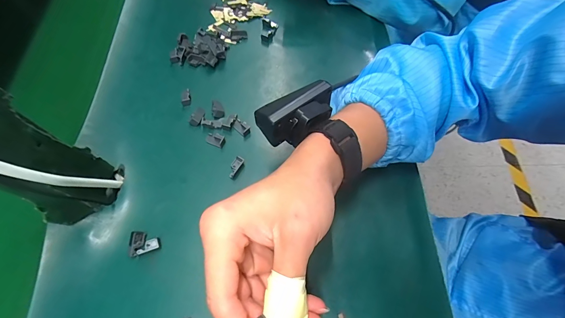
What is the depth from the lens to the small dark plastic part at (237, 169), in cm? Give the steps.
Opposite edges: (242, 158), (229, 177)
Real size across the line of sight ≈ 2.4 cm
Size in the image = sqrt((242 - 229)^2 + (177 - 158)^2) = 23 px
Focal length ≈ 300 px
Distance from the camera = focal length * real size / size in the image = 300 * 2.4 / 23 = 31.3 cm
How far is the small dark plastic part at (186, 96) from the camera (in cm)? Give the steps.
Opposite edges: (186, 88), (186, 106)
Real size across the line of sight ≈ 2.0 cm
Size in the image = 106 - 88 = 18 px
Distance from the camera = focal length * real size / size in the image = 300 * 2.0 / 18 = 33.3 cm
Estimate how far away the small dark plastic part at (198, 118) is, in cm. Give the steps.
Opposite edges: (202, 107), (192, 125)
Real size across the line of sight ≈ 2.3 cm
Size in the image = sqrt((202 - 192)^2 + (125 - 107)^2) = 21 px
Distance from the camera = focal length * real size / size in the image = 300 * 2.3 / 21 = 32.9 cm
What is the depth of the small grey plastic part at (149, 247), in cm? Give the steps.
Opposite edges: (135, 251), (160, 243)
Real size across the line of sight ≈ 2.4 cm
Size in the image = sqrt((160 - 135)^2 + (251 - 243)^2) = 26 px
Distance from the camera = focal length * real size / size in the image = 300 * 2.4 / 26 = 27.7 cm
